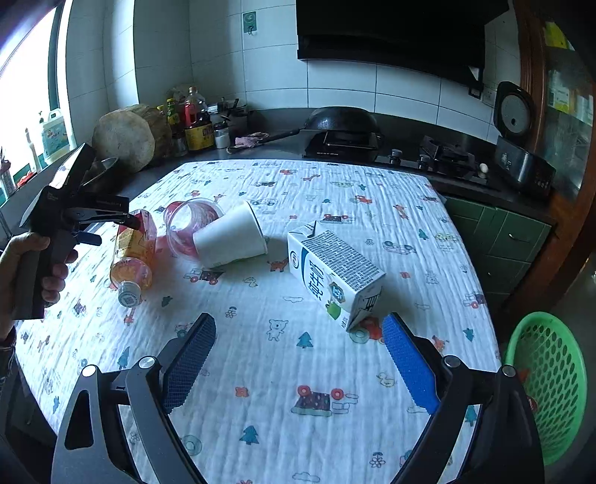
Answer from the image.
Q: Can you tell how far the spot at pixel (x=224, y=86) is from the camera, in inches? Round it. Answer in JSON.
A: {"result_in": 37}
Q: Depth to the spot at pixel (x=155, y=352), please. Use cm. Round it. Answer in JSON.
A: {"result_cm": 20}
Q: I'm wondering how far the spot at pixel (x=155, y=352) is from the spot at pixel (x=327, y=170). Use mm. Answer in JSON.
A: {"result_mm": 535}
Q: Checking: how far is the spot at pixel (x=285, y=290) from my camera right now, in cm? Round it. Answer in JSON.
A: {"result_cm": 27}
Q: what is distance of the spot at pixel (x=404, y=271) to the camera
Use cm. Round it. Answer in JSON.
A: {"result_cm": 29}
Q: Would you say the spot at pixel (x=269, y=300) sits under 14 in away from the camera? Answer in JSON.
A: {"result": true}
